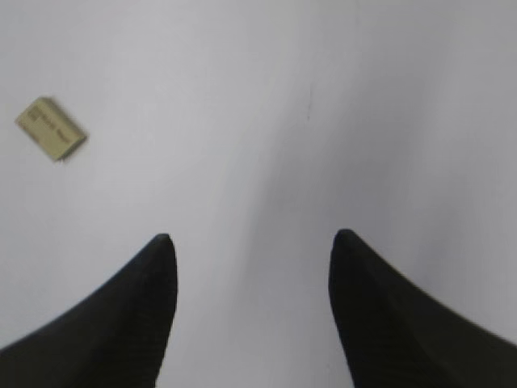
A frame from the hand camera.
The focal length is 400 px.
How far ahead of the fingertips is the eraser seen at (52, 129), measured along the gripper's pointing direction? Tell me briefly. About 4.8 inches along the axis.
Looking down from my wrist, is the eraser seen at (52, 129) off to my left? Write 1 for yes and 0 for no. 1
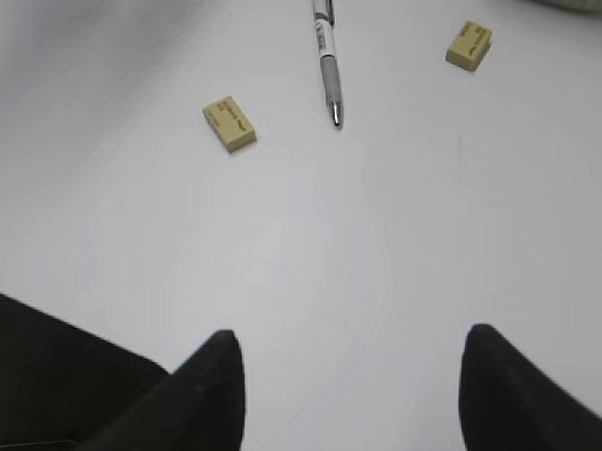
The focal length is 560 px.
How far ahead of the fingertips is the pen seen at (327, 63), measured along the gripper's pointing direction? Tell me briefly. About 12.1 inches along the axis.
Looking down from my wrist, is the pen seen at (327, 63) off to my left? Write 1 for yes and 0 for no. 1
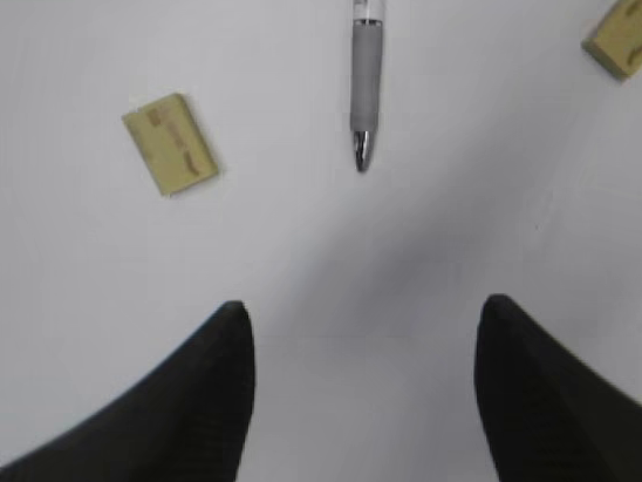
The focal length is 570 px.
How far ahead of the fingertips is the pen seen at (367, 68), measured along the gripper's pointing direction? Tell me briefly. About 4.7 inches along the axis.
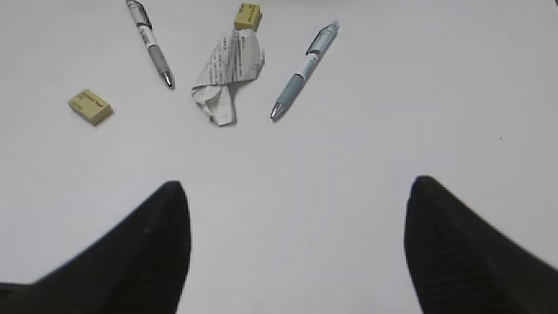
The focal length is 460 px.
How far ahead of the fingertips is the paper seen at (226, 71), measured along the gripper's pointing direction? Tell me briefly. About 11.7 inches along the axis.
